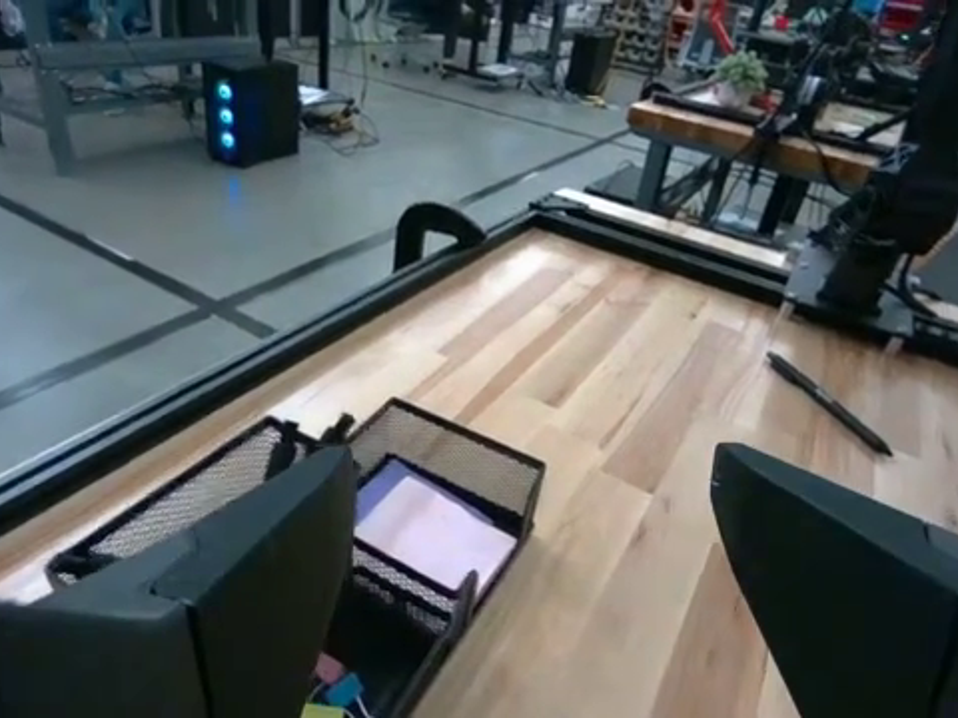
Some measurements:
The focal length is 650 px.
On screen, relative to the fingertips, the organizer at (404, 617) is lower.
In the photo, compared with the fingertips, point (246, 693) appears lower.
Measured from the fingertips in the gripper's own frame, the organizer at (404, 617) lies 5 centimetres left, 16 centimetres down and 15 centimetres forward.
